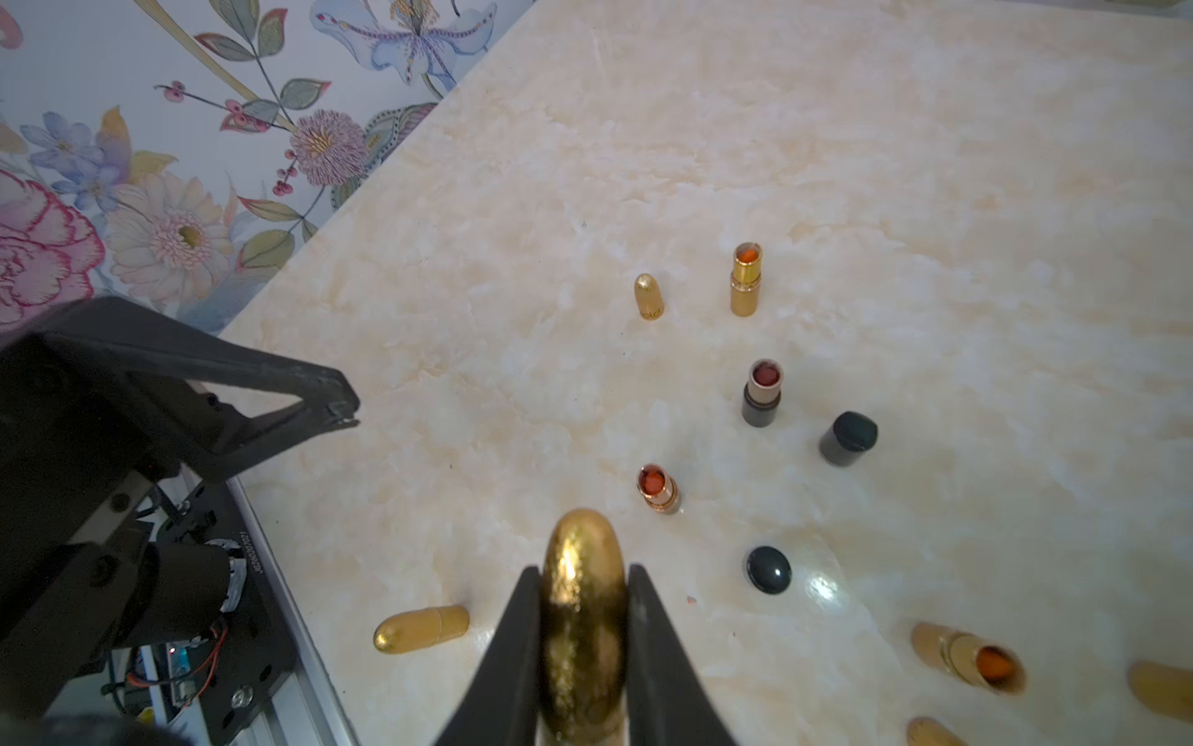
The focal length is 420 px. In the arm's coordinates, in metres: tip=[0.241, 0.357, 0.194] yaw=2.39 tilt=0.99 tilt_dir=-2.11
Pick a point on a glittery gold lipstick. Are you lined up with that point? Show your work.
Glittery gold lipstick: pixel (583, 620)
Where the gripper would land if it went straight down: (585, 595)
Gap right in the image: about 0.004 m
Gap up in the image: about -0.004 m
Image right, in the arm's axes = (cos(yaw), sin(yaw)) = (cos(2.39), sin(2.39)) = (-0.731, 0.683)
Image up, in the arm's axes = (-sin(yaw), cos(yaw)) = (-0.683, -0.731)
Move = gap right * image right + gap up * image up = 0.004 * (-0.731, 0.683) + (-0.004) * (-0.683, -0.731) = (0.000, 0.006) m
Goal = tip + move = (0.241, 0.357) + (0.000, 0.006) = (0.241, 0.363) m
Distance to move = sqrt(0.000^2 + 0.006^2) = 0.006 m
Lined up (within 0.02 m)? 0.006 < 0.02, so yes
